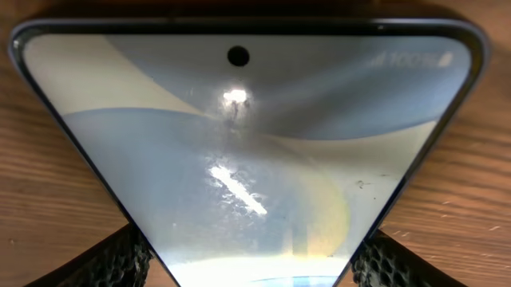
In this image, is the phone at (252,123) less than 120 millimeters from the tips of the fingers?
A: Yes B: No
A
